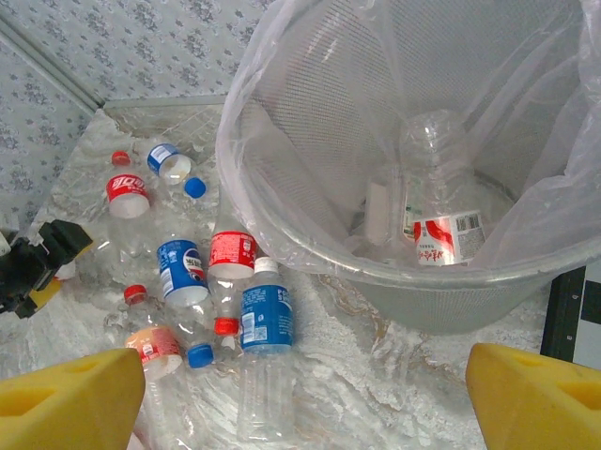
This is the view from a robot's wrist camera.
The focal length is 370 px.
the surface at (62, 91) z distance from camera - 81 cm
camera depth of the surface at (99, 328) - 56 cm
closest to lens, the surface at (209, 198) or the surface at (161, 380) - The surface at (161, 380)
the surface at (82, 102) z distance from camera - 85 cm
